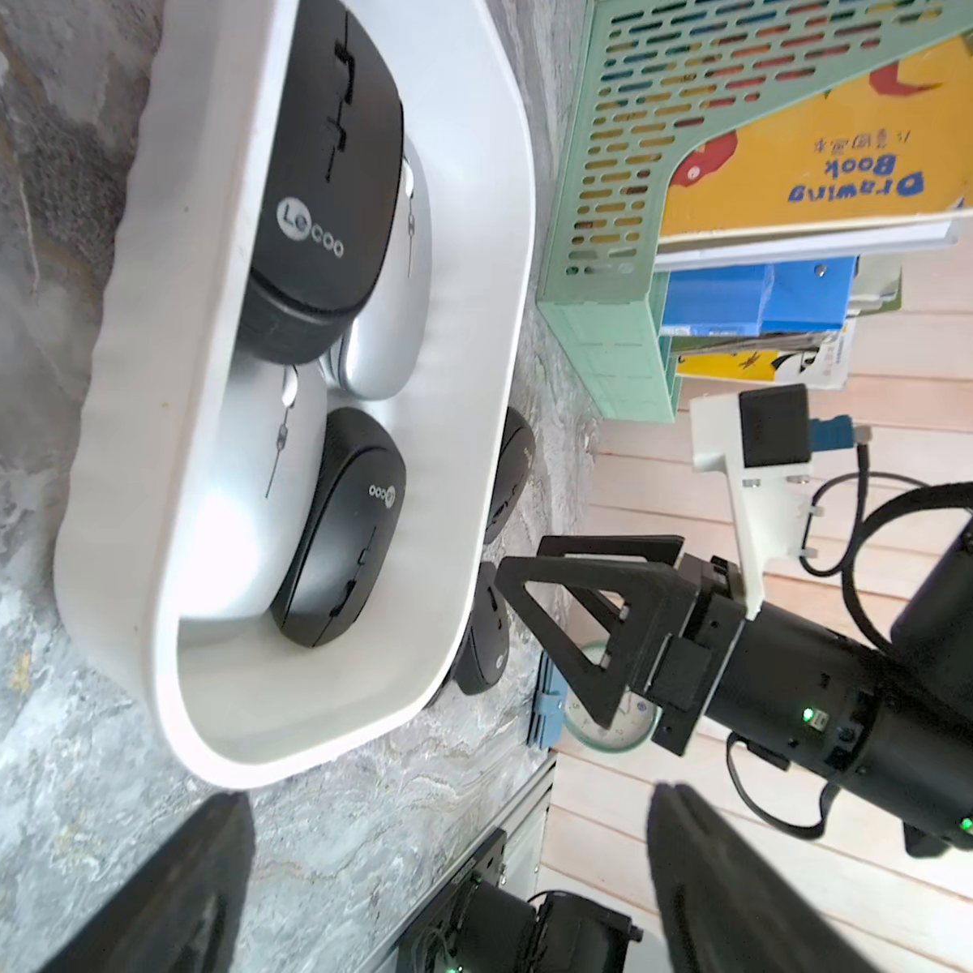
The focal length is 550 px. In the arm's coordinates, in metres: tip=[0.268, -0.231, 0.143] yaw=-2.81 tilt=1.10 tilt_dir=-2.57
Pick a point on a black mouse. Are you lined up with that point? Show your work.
Black mouse: at (358, 495)
Spot straight below the gripper: (43, 635)
Error right in the image ~ 0.099 m
Error up in the image ~ 0.019 m
Image right, in the arm's axes = (cos(yaw), sin(yaw)) = (cos(-2.81), sin(-2.81)) = (-0.946, -0.326)
Image up, in the arm's axes = (-sin(yaw), cos(yaw)) = (0.326, -0.946)
Move = error right * image right + error up * image up = 0.099 * (-0.946, -0.326) + 0.019 * (0.326, -0.946) = (-0.087, -0.050) m
Goal = tip + move = (0.268, -0.231) + (-0.087, -0.050) = (0.181, -0.281) m
Length of the move = sqrt((-0.087)**2 + (-0.050)**2) = 0.100 m
Lined up (within 0.02 m)? 0.100 >= 0.02, so no
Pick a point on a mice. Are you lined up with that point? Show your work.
Mice: at (369, 362)
Spot straight below the gripper: (43, 635)
Error right in the image ~ 0.121 m
Error up in the image ~ 0.066 m
Image right, in the arm's axes = (cos(yaw), sin(yaw)) = (cos(-2.81), sin(-2.81)) = (-0.946, -0.326)
Image up, in the arm's axes = (-sin(yaw), cos(yaw)) = (0.326, -0.946)
Move = error right * image right + error up * image up = 0.121 * (-0.946, -0.326) + 0.066 * (0.326, -0.946) = (-0.093, -0.102) m
Goal = tip + move = (0.268, -0.231) + (-0.093, -0.102) = (0.175, -0.333) m
Length of the move = sqrt((-0.093)**2 + (-0.102)**2) = 0.138 m
Lined up (within 0.02 m)? 0.138 >= 0.02, so no
